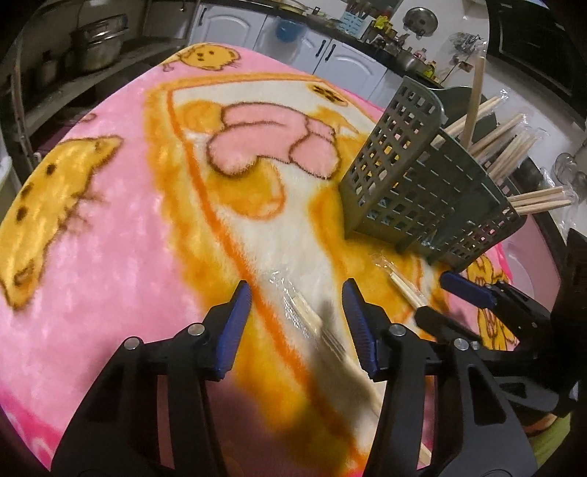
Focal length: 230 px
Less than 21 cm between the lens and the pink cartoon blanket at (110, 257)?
Yes

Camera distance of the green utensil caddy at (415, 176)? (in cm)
13 cm

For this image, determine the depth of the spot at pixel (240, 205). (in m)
0.15 m

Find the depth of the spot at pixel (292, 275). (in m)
0.14 m

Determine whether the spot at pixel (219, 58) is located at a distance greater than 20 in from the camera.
No

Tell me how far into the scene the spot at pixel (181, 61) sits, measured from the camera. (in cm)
27 cm

